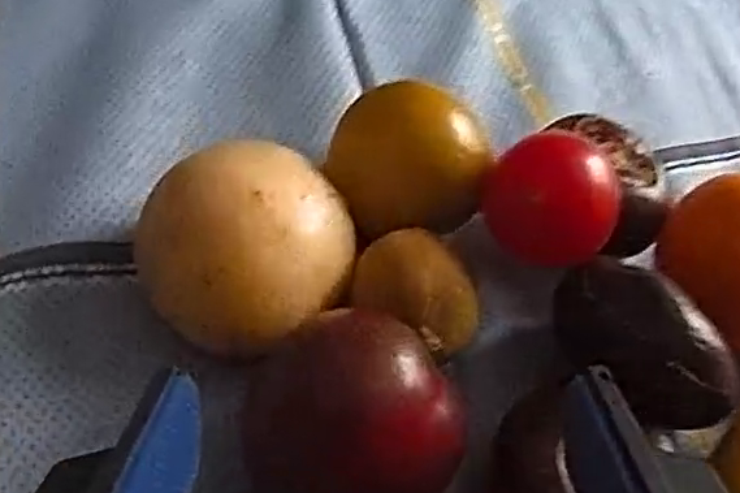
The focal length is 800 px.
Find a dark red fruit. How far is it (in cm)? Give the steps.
Location: (353, 426)
Edges: (259, 489), (435, 365)
Span in the image = √((435 - 259)² + (489 - 365)²) = 215 px
Actual span ≈ 3.7 cm
Distance = focal length × actual span / span in the image = 800 × 3.7 / 215 = 13.8 cm
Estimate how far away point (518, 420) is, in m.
0.150
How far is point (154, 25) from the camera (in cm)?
21.7
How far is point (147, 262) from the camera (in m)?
0.154
